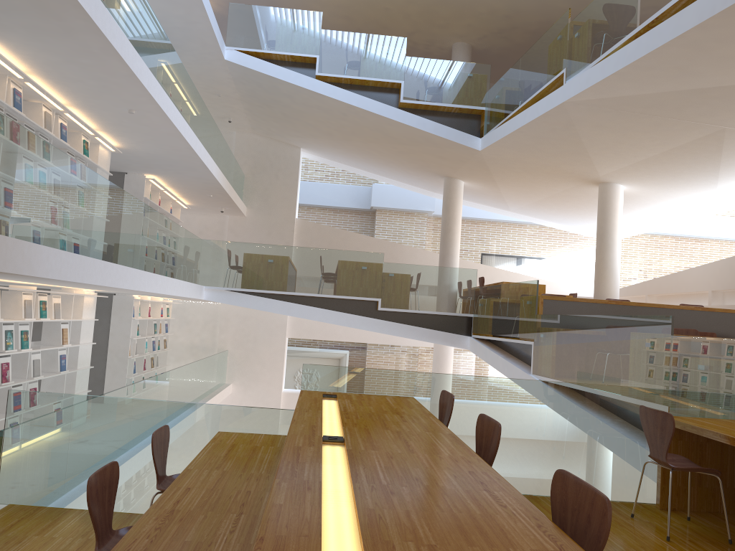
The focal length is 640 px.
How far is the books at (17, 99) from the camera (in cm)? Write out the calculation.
Opposite edges: (17, 89), (18, 109)
Real span ≈ 20.7 cm
Apparent span = √((18 - 17)² + (109 - 89)²) = 20 px
Distance from the camera = focal length × real span / apparent span = 640 × 20.7 / 20 = 662.4 cm
